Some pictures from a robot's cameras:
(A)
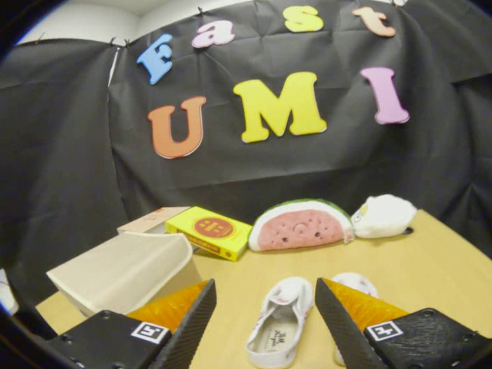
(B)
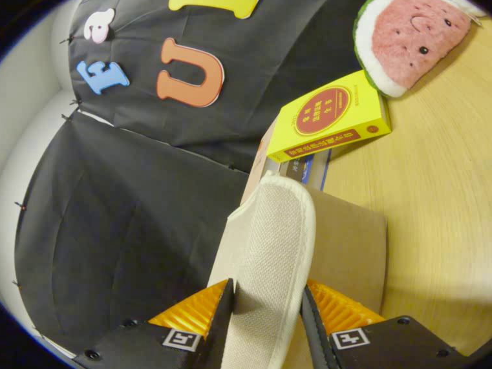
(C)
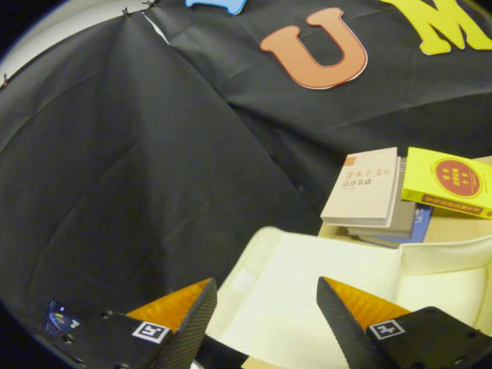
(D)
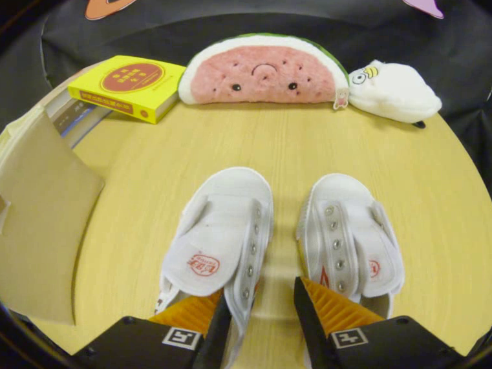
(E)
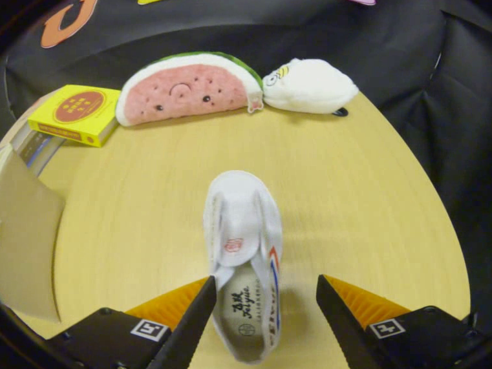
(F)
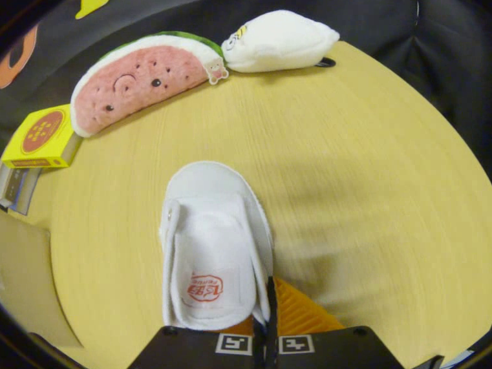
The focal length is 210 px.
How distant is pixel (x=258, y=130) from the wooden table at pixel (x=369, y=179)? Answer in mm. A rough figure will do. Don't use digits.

One hundred forty-five millimetres.

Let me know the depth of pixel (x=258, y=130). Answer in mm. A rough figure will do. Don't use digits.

Two hundred fifty millimetres.

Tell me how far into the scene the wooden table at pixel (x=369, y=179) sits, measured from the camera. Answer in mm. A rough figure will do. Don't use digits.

One hundred eighty-eight millimetres.

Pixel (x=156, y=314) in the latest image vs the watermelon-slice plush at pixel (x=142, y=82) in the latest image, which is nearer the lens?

Pixel (x=156, y=314) in the latest image.

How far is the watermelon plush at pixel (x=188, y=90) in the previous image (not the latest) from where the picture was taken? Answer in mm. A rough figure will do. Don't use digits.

Three hundred forty millimetres.

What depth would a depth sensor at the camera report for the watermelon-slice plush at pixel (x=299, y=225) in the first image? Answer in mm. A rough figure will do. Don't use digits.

Five hundred fifty-five millimetres.

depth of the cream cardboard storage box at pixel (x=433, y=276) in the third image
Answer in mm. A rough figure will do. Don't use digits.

Two hundred fifty-seven millimetres.

